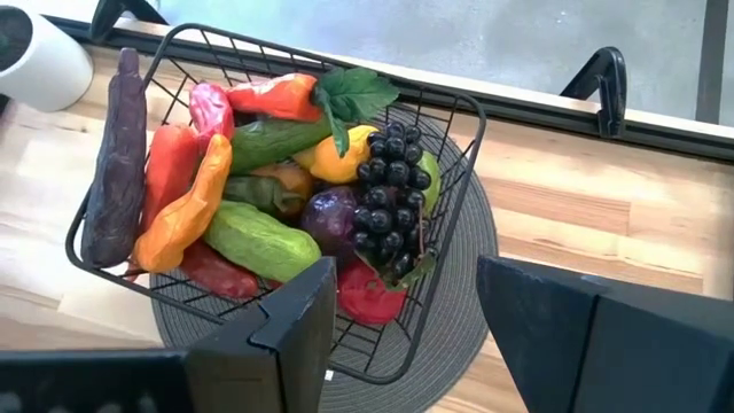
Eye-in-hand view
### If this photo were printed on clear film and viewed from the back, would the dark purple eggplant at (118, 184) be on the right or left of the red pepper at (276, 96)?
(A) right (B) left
(A)

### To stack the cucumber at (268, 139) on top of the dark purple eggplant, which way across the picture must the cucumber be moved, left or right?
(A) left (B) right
(A)

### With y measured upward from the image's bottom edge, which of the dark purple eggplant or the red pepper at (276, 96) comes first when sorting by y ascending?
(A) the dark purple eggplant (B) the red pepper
(A)

